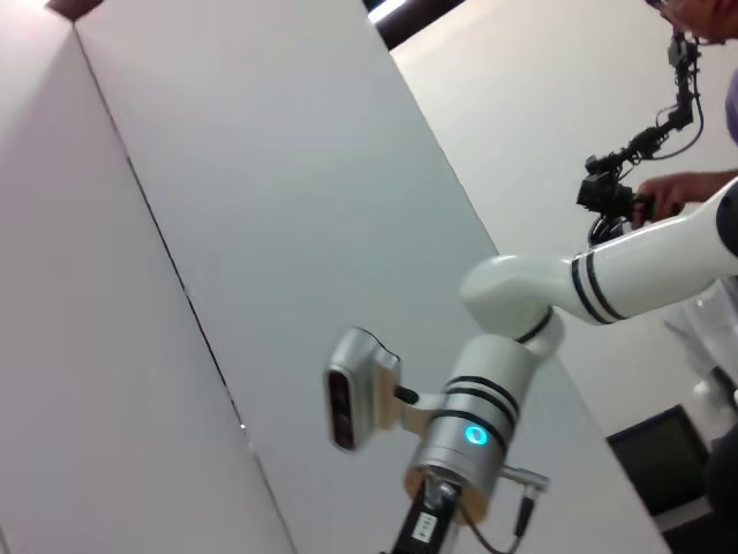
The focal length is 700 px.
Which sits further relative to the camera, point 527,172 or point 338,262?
point 527,172

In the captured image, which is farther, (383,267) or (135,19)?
(135,19)

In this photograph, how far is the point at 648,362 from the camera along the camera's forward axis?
2.658 m

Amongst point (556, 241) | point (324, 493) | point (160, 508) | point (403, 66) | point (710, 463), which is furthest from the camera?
point (403, 66)

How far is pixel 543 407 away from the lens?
806 millimetres

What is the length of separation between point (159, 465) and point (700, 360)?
1722 mm

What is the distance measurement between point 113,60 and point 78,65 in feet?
0.162

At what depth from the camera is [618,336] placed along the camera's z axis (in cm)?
270.2

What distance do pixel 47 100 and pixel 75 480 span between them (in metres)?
0.520

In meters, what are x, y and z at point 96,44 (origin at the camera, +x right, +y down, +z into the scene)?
(-0.396, -0.352, 1.062)

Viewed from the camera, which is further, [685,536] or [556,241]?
[556,241]

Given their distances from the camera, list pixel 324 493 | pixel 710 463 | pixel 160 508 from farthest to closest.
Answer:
pixel 710 463 > pixel 324 493 > pixel 160 508

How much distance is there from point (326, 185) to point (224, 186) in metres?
0.151

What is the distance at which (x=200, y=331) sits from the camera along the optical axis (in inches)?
37.57

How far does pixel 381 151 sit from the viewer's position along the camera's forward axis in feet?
2.957

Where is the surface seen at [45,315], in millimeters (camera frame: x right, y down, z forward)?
(-315, 36, 708)

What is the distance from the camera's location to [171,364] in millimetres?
856

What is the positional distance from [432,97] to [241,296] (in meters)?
2.530

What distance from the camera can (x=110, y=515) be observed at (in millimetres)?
646

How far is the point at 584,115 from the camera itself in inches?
119.09

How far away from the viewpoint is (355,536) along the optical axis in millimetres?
863

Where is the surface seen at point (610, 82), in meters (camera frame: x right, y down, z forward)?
(1.065, -0.840, 3.022)

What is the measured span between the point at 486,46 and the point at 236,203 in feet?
8.479
